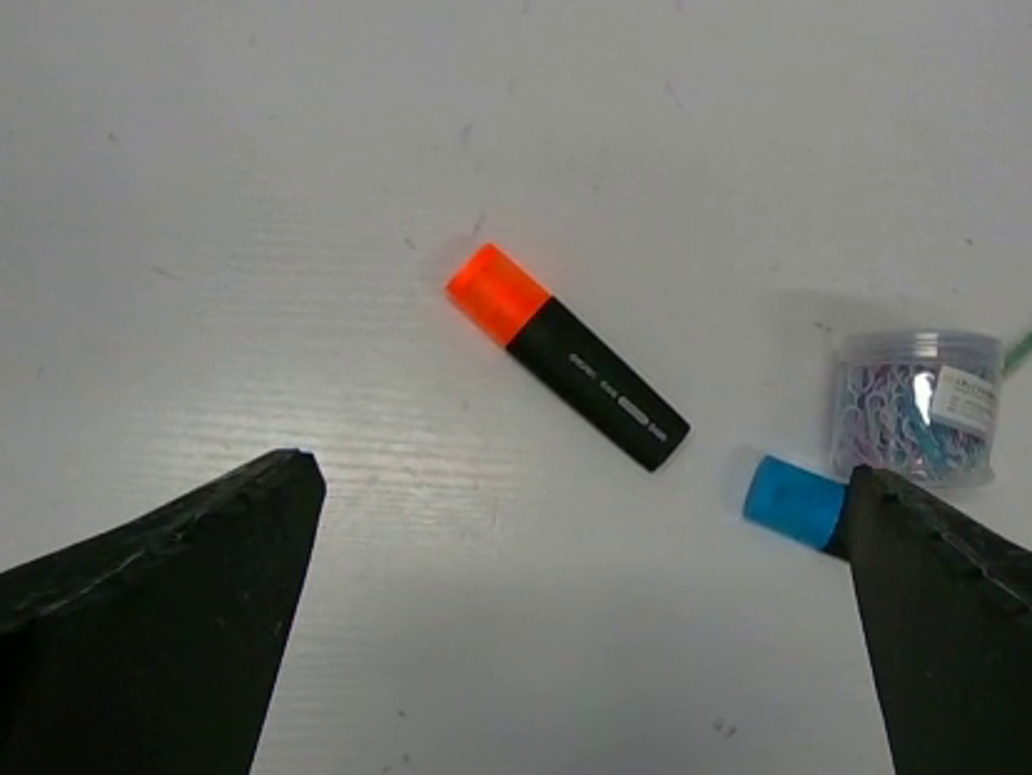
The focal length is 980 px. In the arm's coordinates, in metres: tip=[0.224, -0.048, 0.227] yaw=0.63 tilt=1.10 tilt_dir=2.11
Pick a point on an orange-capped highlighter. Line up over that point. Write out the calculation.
Orange-capped highlighter: pixel (507, 302)
Where the gripper would land: (503, 542)
Offset right in the image ≈ -0.002 m
Offset up in the image ≈ 0.086 m
Image right, in the arm's axes = (cos(yaw), sin(yaw)) = (cos(0.63), sin(0.63)) = (0.808, 0.589)
Image up, in the arm's axes = (-sin(yaw), cos(yaw)) = (-0.589, 0.808)
Move = offset right · image right + offset up · image up = -0.002 · (0.808, 0.589) + 0.086 · (-0.589, 0.808) = (-0.052, 0.068) m
New position = tip + move = (0.224, -0.048) + (-0.052, 0.068) = (0.172, 0.020) m
Distance to move = √((-0.052)² + 0.068²) = 0.086 m
Lined up before moving (within 0.02 m)? 0.086 ≥ 0.02, so no
